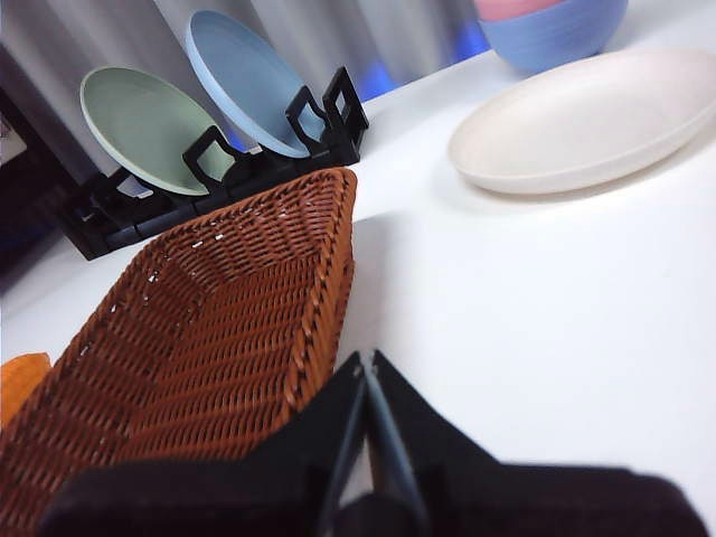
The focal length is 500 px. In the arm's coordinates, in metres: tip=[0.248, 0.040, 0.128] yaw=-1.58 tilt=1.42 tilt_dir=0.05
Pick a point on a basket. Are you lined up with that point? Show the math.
Basket: at (209, 344)
Where the gripper would land, going straight down: below the image
Gap right in the image ≈ -0.159 m
Gap up in the image ≈ 0.188 m
Image right, in the arm's axes = (cos(yaw), sin(yaw)) = (cos(-1.58), sin(-1.58)) = (-0.009, -1.000)
Image up, in the arm's axes = (-sin(yaw), cos(yaw)) = (1.000, -0.009)
Move = gap right * image right + gap up * image up = -0.159 * (-0.009, -1.000) + 0.188 * (1.000, -0.009) = (0.189, 0.157) m
New position = tip + move = (0.248, 0.040) + (0.189, 0.157) = (0.437, 0.197) m
Length of the move = sqrt(0.189^2 + 0.157^2) = 0.246 m
Lined up (within 0.02 m)? 0.246 >= 0.02, so no
